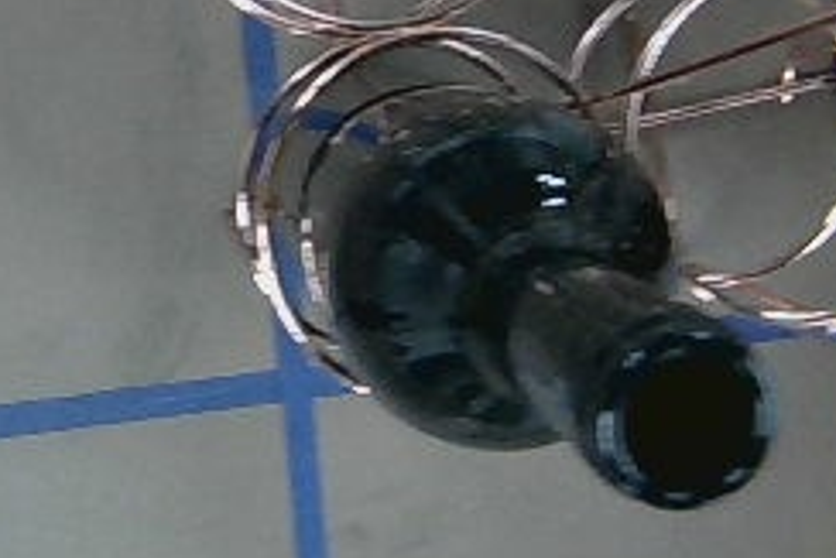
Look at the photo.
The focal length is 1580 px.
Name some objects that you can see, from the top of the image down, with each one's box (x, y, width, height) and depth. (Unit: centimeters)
1. dark glass bottle: [325, 99, 446, 408], 28.8 cm
2. black cylindrical object: [504, 267, 270, 243], 22.2 cm

